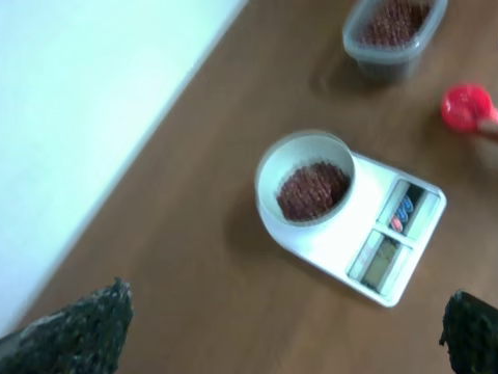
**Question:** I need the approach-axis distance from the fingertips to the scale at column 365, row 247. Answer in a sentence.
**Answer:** It's 0.261 meters.

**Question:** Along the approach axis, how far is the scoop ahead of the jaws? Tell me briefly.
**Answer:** Close to 0.372 meters.

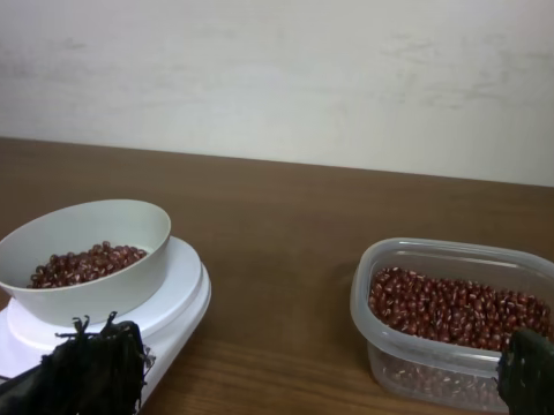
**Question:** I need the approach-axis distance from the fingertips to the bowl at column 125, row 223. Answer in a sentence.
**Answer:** It's 0.228 meters.

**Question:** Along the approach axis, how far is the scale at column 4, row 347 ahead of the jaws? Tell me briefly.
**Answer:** Close to 0.129 meters.

